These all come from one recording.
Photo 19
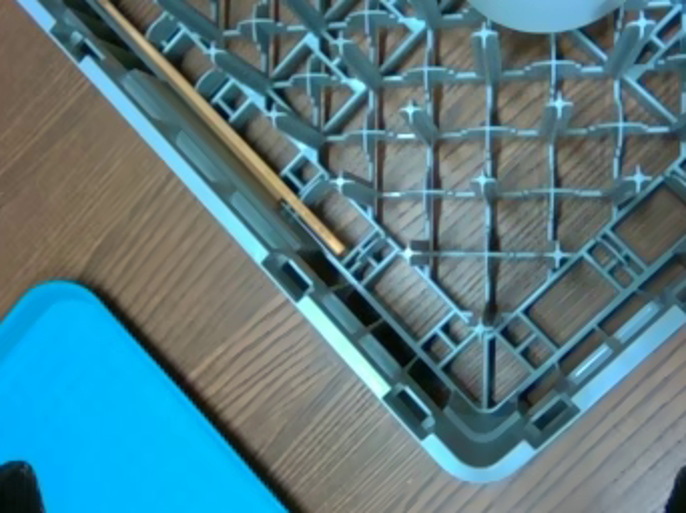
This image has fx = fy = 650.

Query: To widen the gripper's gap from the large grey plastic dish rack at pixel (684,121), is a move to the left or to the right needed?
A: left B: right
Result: A
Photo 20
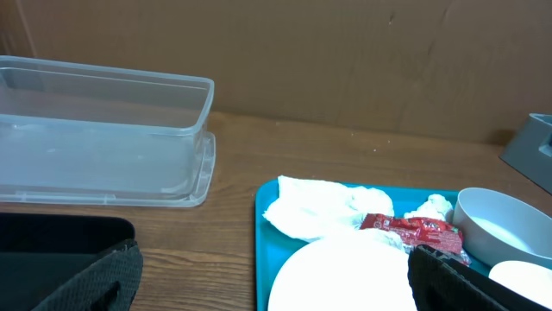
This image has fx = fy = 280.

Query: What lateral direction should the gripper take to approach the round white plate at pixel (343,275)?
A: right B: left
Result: A
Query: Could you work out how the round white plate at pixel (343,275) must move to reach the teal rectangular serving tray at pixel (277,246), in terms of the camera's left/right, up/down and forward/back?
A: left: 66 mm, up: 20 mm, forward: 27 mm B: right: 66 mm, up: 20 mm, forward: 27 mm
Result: A
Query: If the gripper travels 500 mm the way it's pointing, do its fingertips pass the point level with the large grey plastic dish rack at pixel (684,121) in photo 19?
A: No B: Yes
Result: B
